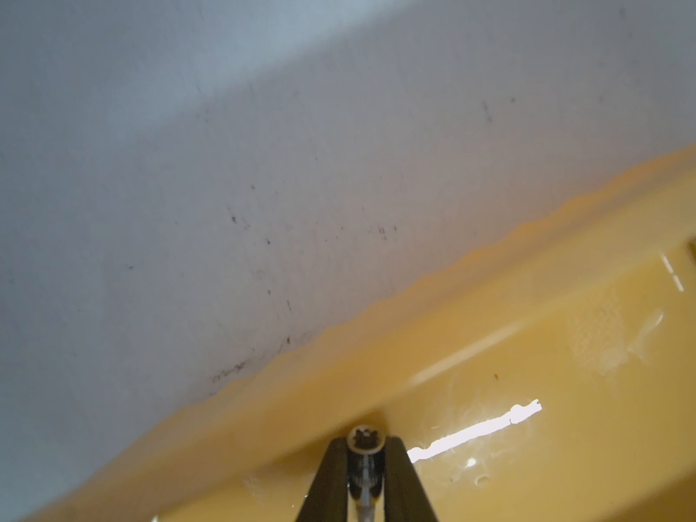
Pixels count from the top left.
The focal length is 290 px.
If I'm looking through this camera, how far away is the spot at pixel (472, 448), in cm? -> 10.4 cm or so.
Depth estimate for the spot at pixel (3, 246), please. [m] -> Estimated at 0.088 m.
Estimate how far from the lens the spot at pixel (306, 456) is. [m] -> I'd estimate 0.096 m.
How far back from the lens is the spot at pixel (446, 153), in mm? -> Its depth is about 98 mm.
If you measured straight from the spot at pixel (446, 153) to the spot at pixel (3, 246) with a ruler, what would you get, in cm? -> That's roughly 14.3 cm.
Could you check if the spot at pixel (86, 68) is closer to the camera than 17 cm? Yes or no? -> Yes.
